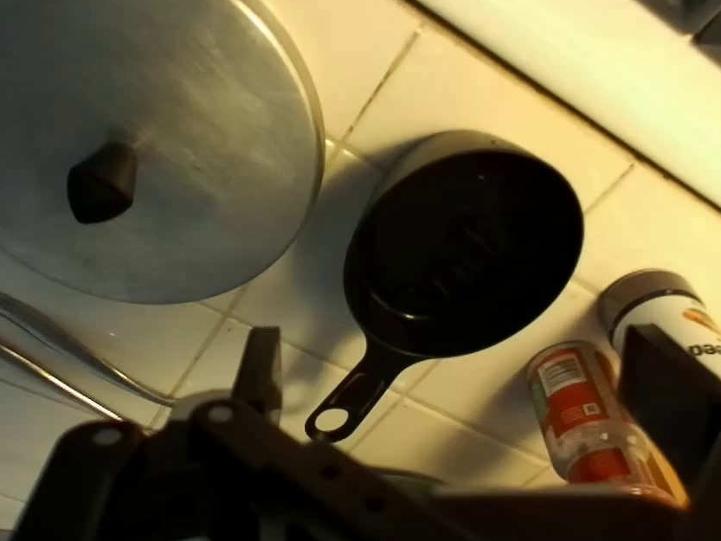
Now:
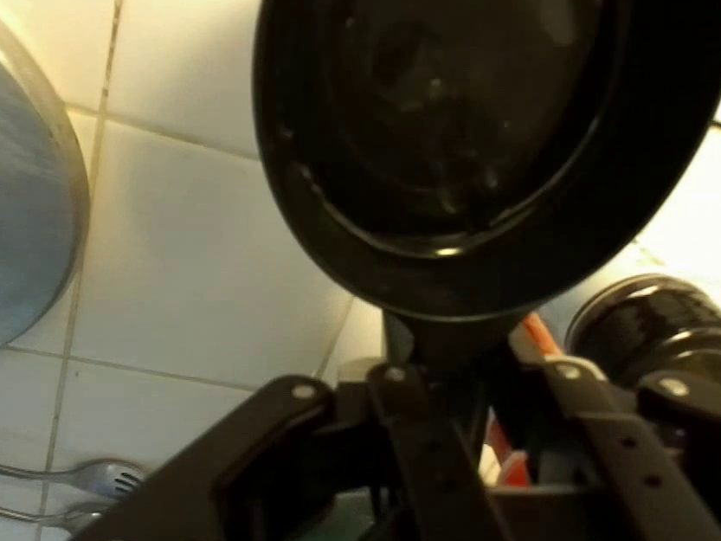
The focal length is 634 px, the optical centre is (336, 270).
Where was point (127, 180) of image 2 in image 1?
[337, 197]
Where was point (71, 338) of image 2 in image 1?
[237, 300]
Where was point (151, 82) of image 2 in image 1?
[389, 132]
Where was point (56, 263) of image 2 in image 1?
[273, 252]
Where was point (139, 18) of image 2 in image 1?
[403, 85]
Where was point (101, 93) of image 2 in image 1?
[347, 129]
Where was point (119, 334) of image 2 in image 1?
[276, 307]
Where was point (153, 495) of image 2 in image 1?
on the gripper
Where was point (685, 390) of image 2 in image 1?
on the gripper
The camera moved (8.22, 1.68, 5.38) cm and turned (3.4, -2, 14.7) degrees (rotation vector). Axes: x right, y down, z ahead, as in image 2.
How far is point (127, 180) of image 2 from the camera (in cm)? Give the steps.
In image 1: (337, 197)
Lens distortion: small
Without the rotation = (337, 197) rotated by (-3.4, 2, -14.7) degrees = (345, 234)
Shift in x = 345 - 127 = 218 px
Pixels from centre = 345 - 336 = 9 px
Depth = (focal length × move right - pixels from centre × move ahead) / shift = (634 × 8.22 - 9 × 5.38) / 218 = (5211.48 - 48.42) / 218 = 5163.06 / 218 = 23.7 cm
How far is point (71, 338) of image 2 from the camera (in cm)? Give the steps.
In image 1: (237, 300)
Lens distortion: small
Without the rotation = (237, 300) rotated by (-3.4, 2, -14.7) degrees = (274, 359)
Shift in x = 274 - 71 = 203 px
Pixels from centre = 274 - 336 = -62 px
Depth = (focal length × move right - pixels from centre × move ahead) / shift = (634 × 8.22 - (-62) × 5.38) / 203 = (5211.48 - (-333.56)) / 203 = 5545.04 / 203 = 27.3 cm
